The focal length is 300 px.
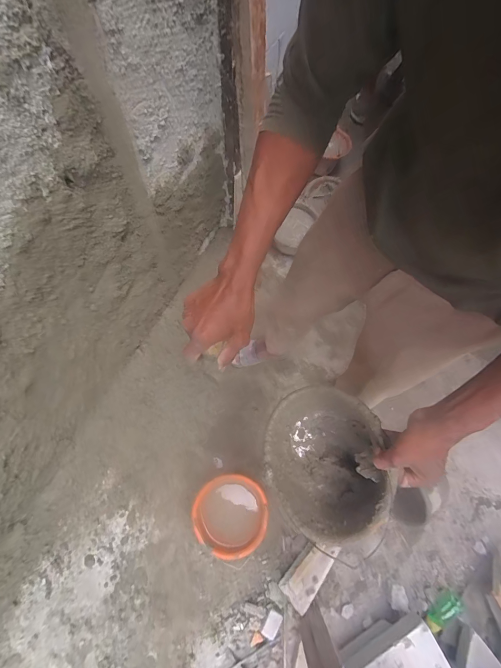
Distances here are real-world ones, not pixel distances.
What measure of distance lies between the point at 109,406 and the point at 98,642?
0.798 m

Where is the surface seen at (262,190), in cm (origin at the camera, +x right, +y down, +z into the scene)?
(1.5, -18.0, 37.9)

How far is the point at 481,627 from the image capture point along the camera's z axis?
3.535 ft

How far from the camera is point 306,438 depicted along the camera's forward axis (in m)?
0.643

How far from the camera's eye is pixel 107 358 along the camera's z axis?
109.2 centimetres

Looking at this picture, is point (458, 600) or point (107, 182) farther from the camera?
point (458, 600)

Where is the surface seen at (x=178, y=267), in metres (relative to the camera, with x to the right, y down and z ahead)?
(-0.310, -0.285, 1.303)

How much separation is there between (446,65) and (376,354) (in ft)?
1.720

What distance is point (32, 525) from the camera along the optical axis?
3.717ft

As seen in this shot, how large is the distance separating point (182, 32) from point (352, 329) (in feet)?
3.940

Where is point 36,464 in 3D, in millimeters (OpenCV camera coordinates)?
(-721, 440, 1017)

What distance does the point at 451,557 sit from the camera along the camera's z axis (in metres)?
1.181

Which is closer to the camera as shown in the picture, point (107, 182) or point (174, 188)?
point (107, 182)

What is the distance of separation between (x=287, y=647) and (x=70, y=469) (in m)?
1.014

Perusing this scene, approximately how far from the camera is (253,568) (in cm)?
112.7

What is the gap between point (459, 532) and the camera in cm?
118.5

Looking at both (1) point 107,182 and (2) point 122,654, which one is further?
(2) point 122,654

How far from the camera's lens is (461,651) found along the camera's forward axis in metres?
1.014

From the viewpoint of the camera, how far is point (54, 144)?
1.846 feet

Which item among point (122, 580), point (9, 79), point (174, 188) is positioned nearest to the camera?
point (9, 79)

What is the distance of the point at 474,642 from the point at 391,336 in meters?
1.147

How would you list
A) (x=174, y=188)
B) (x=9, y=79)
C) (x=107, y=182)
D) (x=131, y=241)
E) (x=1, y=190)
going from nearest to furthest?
(x=9, y=79), (x=1, y=190), (x=107, y=182), (x=131, y=241), (x=174, y=188)

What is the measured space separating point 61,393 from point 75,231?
515mm
